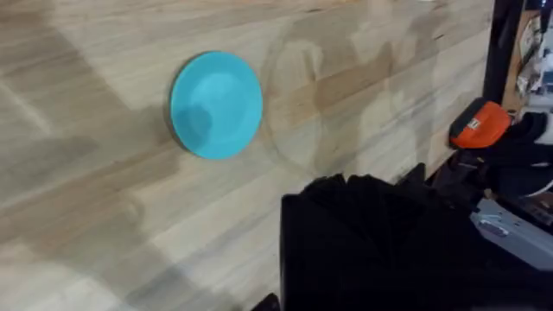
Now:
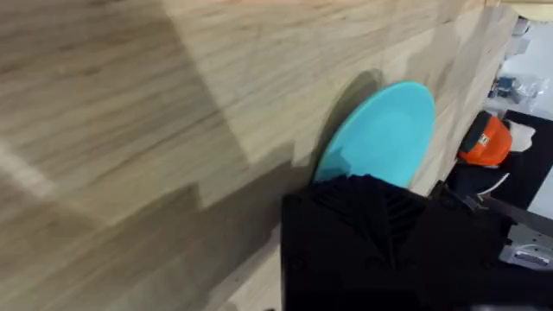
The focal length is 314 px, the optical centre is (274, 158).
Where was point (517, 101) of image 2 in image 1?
out of view
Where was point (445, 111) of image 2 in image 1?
[375, 88]
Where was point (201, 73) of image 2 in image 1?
[51, 36]
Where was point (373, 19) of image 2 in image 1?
[195, 11]
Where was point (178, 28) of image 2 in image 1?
[33, 16]
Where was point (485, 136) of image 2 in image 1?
[476, 120]
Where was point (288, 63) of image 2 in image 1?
[115, 34]
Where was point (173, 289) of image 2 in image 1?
[61, 148]
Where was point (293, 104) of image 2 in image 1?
[130, 58]
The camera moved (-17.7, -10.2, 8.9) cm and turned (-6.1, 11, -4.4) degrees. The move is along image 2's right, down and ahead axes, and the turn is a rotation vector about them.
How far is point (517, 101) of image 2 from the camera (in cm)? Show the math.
In image 1: out of view, so can't triangulate
Estimated depth ~ 220.6 cm
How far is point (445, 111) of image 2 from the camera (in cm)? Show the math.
In image 1: (375, 88)
Lens distortion: small
Without the rotation = (375, 88) rotated by (6.1, -11, 4.4) degrees = (320, 61)
Disparity in x = 320 - 445 = -125 px
Pixels from centre = 320 - 274 = 46 px
Depth = (focal length * move right - pixels from centre * move ahead) / disparity = (314 * (-17.7) - 46 * 8.9) / (-125) = (-5557.8 - 409.4) / (-125) = -5967.2 / (-125) = 47.7 cm
